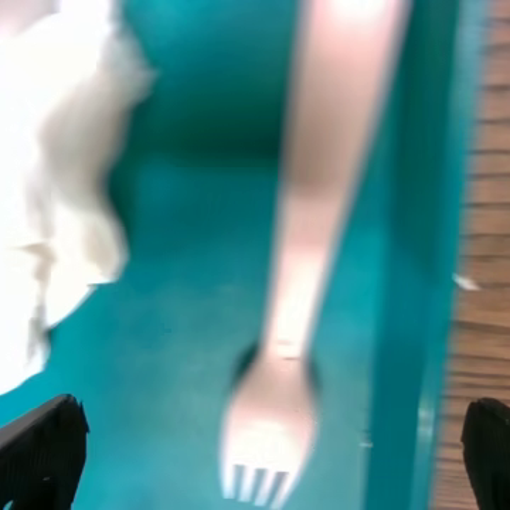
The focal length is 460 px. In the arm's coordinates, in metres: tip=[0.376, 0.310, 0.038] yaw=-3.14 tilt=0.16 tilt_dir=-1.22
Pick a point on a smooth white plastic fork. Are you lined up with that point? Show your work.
Smooth white plastic fork: pixel (349, 36)
Where the gripper would land: (280, 348)
Offset right in the picture ≈ 0.015 m
Offset up in the picture ≈ 0.079 m
Picture right, in the arm's axes = (cos(yaw), sin(yaw)) = (cos(-3.14), sin(-3.14)) = (-1.000, -0.002)
Picture up, in the arm's axes = (-sin(yaw), cos(yaw)) = (0.002, -1.000)
Move = offset right × picture right + offset up × picture up = 0.015 × (-1.000, -0.002) + 0.079 × (0.002, -1.000) = (-0.015, -0.079) m
Target = tip + move = (0.376, 0.310) + (-0.015, -0.079) = (0.361, 0.231) m
Distance to move = √((-0.015)² + (-0.079)²) = 0.080 m
Lined up (within 0.02 m)? 0.080 ≥ 0.02, so no
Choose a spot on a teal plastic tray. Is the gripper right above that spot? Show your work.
Teal plastic tray: pixel (153, 342)
Where the gripper would land: (280, 348)
Offset right in the picture ≈ -0.037 m
Offset up in the picture ≈ -0.003 m
Picture right, in the arm's axes = (cos(yaw), sin(yaw)) = (cos(-3.14), sin(-3.14)) = (-1.000, -0.002)
Picture up, in the arm's axes = (-sin(yaw), cos(yaw)) = (0.002, -1.000)
Move = offset right × picture right + offset up × picture up = -0.037 × (-1.000, -0.002) + (-0.003) × (0.002, -1.000) = (0.037, 0.003) m
Target = tip + move = (0.376, 0.310) + (0.037, 0.003) = (0.413, 0.313) m
Distance to move = √(0.037² + 0.003²) = 0.037 m
Lined up (within 0.02 m)? 0.037 ≥ 0.02, so no
